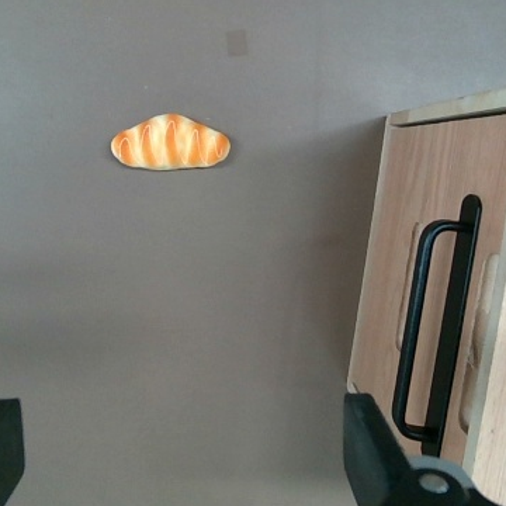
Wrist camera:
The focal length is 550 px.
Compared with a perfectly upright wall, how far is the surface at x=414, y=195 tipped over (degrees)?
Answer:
roughly 0°
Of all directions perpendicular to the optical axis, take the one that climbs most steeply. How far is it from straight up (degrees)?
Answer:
roughly 79°
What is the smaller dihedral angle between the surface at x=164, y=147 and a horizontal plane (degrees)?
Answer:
roughly 9°
